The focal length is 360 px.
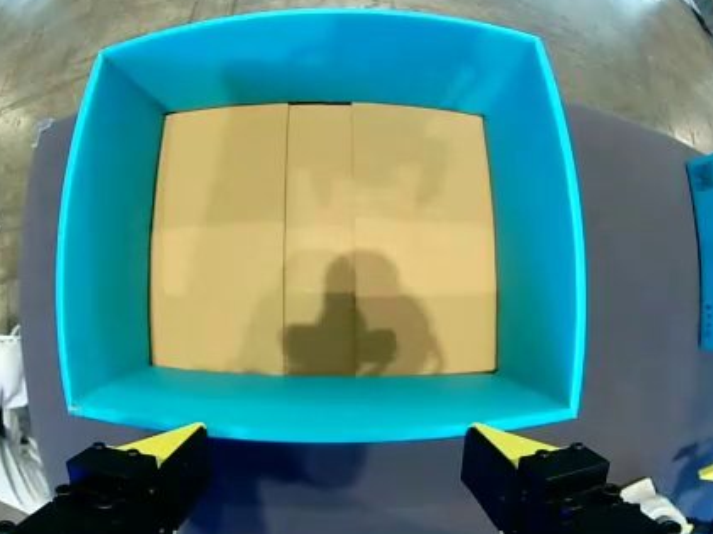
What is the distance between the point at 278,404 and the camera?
244 millimetres

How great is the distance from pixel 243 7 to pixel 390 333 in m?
1.386

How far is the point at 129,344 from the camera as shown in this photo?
283 millimetres

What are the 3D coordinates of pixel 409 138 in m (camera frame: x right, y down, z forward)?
(0.055, -0.134, 0.353)

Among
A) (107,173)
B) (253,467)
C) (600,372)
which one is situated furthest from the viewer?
(600,372)

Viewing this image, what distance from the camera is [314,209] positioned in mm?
342

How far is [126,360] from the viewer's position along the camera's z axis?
0.275m

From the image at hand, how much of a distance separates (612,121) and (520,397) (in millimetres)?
414

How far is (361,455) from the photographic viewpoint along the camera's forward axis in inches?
12.98

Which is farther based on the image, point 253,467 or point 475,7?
point 475,7

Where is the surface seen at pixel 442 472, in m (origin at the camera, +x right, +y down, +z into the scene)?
(0.096, 0.218, 0.333)

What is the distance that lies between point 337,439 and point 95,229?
0.247 m

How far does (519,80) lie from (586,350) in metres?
0.303

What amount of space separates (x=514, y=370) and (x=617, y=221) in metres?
0.255

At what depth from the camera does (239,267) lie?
334mm

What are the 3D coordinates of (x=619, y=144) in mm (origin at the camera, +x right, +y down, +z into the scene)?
(365, -177, 379)

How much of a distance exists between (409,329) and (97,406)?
0.279 metres

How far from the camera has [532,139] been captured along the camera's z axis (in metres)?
0.262

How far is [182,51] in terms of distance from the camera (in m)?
0.237

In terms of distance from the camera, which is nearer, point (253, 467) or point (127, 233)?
point (127, 233)

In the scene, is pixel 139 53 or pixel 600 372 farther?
pixel 600 372

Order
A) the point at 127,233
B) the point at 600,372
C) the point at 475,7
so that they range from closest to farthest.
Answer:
the point at 127,233 → the point at 600,372 → the point at 475,7

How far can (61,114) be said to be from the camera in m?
1.006
